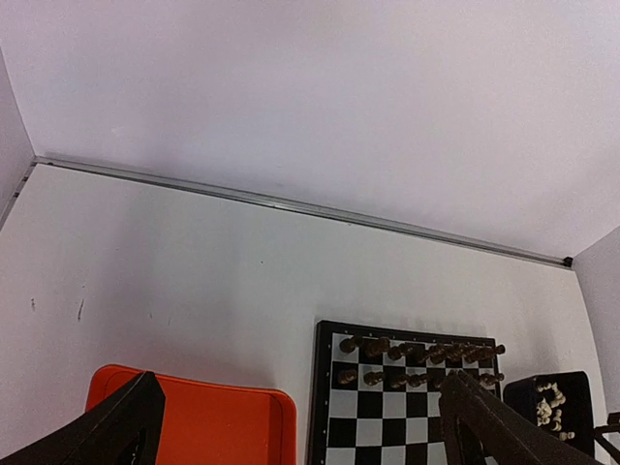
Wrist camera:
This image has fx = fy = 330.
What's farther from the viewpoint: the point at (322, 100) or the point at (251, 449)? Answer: the point at (322, 100)
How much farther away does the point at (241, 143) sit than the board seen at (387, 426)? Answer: approx. 8.3 cm
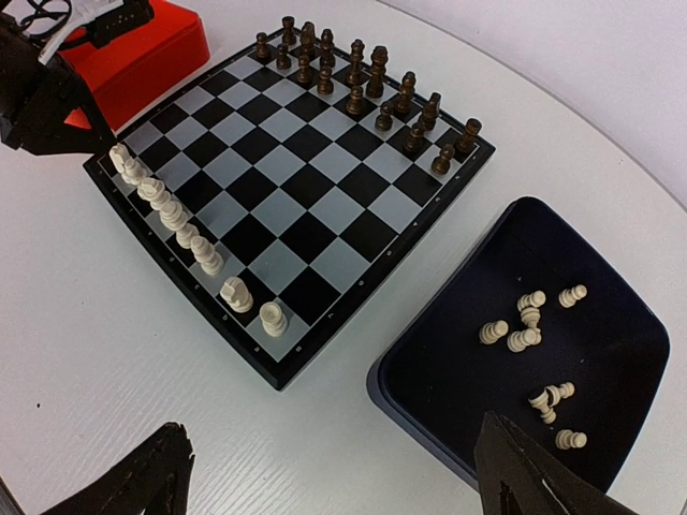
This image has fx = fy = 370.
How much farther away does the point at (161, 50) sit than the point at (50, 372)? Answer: approx. 7.8 cm
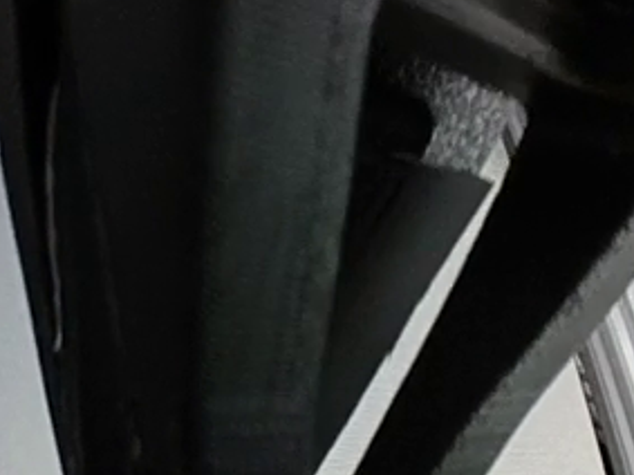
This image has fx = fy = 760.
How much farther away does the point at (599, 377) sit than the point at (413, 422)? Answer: approx. 28.4 cm
